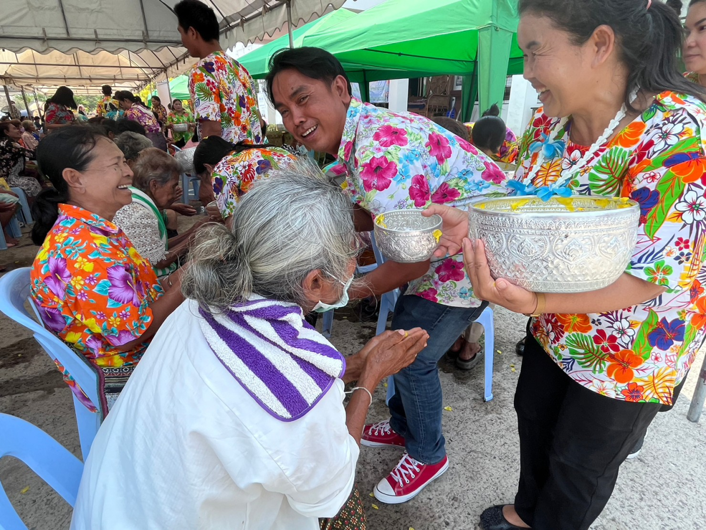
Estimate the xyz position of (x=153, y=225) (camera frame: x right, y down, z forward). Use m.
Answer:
(-1.19, -0.23, 2.39)

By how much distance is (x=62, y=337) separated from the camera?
1479 mm

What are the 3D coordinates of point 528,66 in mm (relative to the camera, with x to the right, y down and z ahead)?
(425, -480, 973)

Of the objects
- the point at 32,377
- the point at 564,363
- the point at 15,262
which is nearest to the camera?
the point at 564,363

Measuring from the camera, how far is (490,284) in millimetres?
859

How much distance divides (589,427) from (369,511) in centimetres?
114

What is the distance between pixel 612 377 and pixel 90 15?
7035 millimetres

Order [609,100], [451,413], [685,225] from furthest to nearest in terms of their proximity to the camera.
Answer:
1. [451,413]
2. [609,100]
3. [685,225]

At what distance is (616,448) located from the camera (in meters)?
1.12

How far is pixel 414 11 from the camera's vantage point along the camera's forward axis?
5.19 m

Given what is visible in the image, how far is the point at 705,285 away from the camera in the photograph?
37.1 inches

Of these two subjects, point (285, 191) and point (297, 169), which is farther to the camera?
point (297, 169)

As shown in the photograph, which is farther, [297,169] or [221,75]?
[221,75]

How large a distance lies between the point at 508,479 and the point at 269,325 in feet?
5.53

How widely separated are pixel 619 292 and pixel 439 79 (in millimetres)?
10319

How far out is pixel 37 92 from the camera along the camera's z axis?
2759cm

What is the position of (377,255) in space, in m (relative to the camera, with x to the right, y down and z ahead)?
(0.17, -0.07, 2.71)

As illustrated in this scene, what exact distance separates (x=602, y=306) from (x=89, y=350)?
1.70m

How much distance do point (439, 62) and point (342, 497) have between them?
25.8 feet

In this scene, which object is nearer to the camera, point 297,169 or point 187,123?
point 297,169

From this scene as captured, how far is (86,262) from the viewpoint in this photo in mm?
1404

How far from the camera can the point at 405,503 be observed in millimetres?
1861

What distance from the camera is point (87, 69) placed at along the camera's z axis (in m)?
13.4
